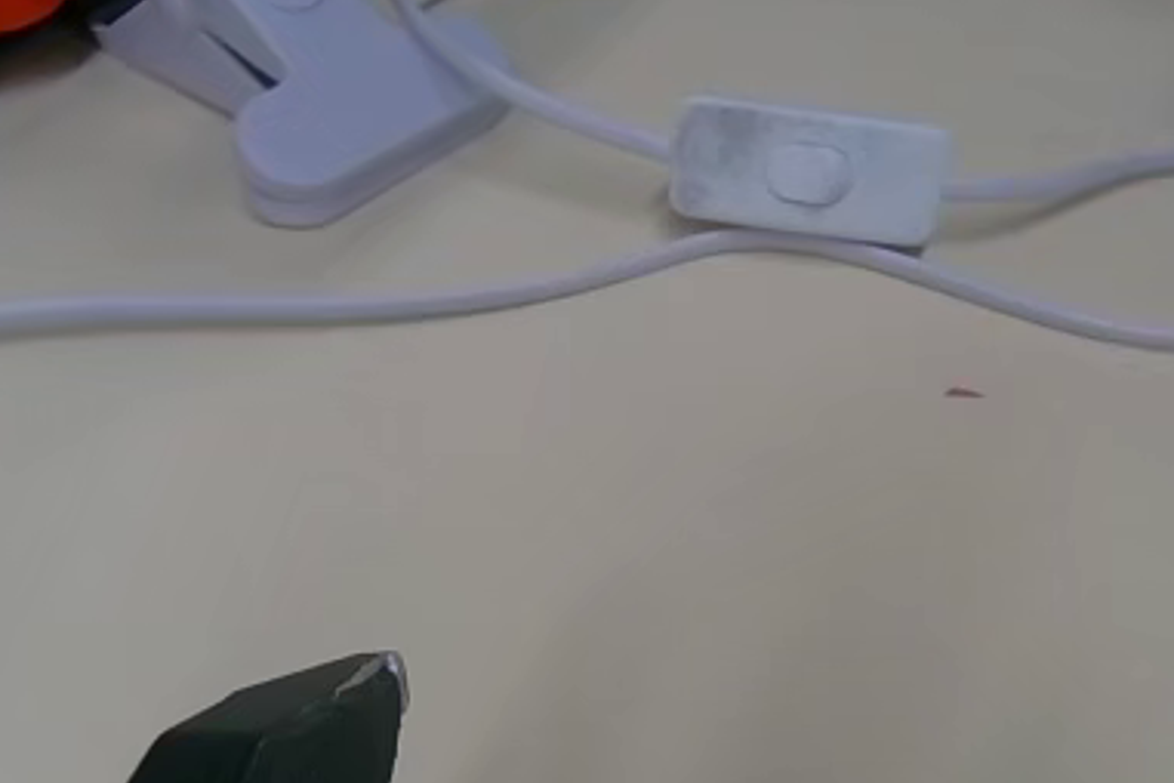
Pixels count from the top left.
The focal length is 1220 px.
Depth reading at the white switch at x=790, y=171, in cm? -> ~24.7 cm.
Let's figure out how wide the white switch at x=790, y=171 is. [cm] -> ~2.4 cm.
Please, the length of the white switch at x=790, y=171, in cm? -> ~5.5 cm.
